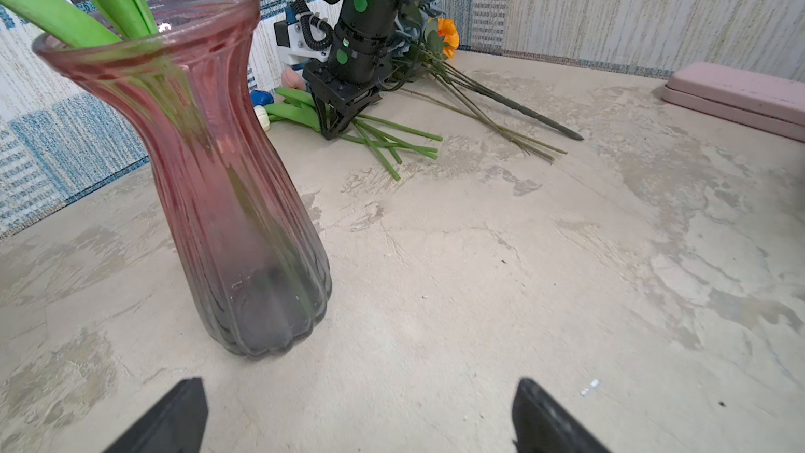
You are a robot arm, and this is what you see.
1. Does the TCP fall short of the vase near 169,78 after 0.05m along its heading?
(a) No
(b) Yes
(b)
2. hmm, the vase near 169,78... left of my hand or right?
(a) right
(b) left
(b)
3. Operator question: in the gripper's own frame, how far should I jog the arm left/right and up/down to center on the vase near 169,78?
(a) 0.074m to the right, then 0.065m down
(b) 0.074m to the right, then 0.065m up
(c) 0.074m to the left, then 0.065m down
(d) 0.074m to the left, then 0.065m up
(d)
